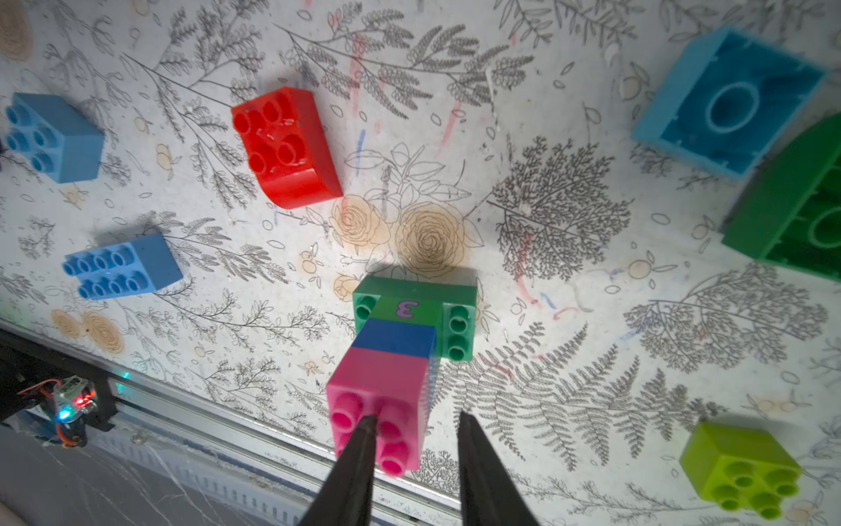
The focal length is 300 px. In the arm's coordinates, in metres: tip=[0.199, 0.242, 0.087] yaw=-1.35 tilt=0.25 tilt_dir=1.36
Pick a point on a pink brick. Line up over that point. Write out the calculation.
Pink brick: at (378, 387)
Where the gripper would land: (418, 431)
Gap right in the image: about -0.013 m
Gap up in the image: about 0.013 m
Image right, in the arm's axes = (cos(yaw), sin(yaw)) = (cos(-1.35), sin(-1.35)) = (0.219, -0.976)
Image up, in the arm's axes = (-sin(yaw), cos(yaw)) = (0.976, 0.219)
Move = gap right * image right + gap up * image up = -0.013 * (0.219, -0.976) + 0.013 * (0.976, 0.219) = (0.010, 0.016) m
Target = tip + move = (0.199, 0.242) + (0.010, 0.016) = (0.209, 0.258) m
Length of the move = sqrt(0.010^2 + 0.016^2) = 0.019 m
Already lined up (within 0.02 m)? 0.019 < 0.02, so yes
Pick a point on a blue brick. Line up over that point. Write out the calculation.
Blue brick: at (393, 339)
Where the gripper would land: (418, 431)
Gap right in the image: about -0.015 m
Gap up in the image: about 0.014 m
Image right, in the arm's axes = (cos(yaw), sin(yaw)) = (cos(-1.35), sin(-1.35)) = (0.219, -0.976)
Image up, in the arm's axes = (-sin(yaw), cos(yaw)) = (0.976, 0.219)
Move = gap right * image right + gap up * image up = -0.015 * (0.219, -0.976) + 0.014 * (0.976, 0.219) = (0.010, 0.018) m
Target = tip + move = (0.199, 0.242) + (0.010, 0.018) = (0.209, 0.260) m
Length of the move = sqrt(0.010^2 + 0.018^2) = 0.021 m
Already lined up (within 0.02 m)? 0.021 >= 0.02, so no
